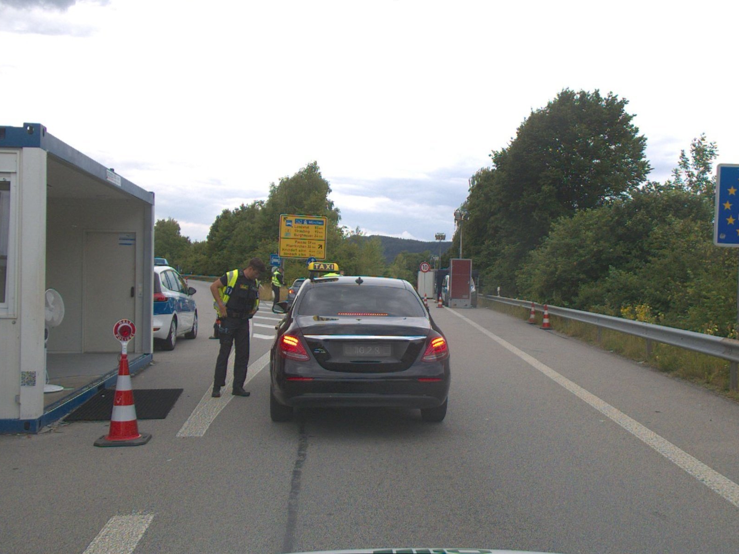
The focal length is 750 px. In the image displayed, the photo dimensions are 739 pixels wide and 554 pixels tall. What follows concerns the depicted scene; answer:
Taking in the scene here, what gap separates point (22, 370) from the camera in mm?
7089

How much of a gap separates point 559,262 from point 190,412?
19041 millimetres

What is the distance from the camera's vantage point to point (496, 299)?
41.8 m

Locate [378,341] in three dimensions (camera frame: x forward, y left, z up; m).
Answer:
(6.96, -0.08, -0.58)

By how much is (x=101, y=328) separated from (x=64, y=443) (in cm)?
652

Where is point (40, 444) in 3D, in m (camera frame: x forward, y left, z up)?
(6.76, 2.93, -1.43)

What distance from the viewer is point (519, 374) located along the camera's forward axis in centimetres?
1195

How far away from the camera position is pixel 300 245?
5287 centimetres

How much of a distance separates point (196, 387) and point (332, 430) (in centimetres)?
384

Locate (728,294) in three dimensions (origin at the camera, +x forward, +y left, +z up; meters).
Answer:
(17.18, -8.38, -0.39)

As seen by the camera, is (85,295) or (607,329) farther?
(607,329)

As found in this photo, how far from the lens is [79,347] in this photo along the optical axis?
1287cm

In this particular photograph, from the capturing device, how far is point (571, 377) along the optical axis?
11.6 m

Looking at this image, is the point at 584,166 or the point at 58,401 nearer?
the point at 58,401

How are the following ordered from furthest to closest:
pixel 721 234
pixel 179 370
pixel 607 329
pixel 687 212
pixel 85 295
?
pixel 687 212 → pixel 607 329 → pixel 721 234 → pixel 85 295 → pixel 179 370

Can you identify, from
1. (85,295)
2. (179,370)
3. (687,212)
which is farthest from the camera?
(687,212)

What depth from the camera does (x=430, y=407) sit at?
6.92 m

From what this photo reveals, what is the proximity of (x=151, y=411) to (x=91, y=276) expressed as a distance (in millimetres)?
5531

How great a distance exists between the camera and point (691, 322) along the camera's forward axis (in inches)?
574

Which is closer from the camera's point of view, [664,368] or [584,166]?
[664,368]

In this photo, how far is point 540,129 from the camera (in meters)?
42.1

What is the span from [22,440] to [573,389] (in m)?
6.94

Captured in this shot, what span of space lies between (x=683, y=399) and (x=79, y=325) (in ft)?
31.4
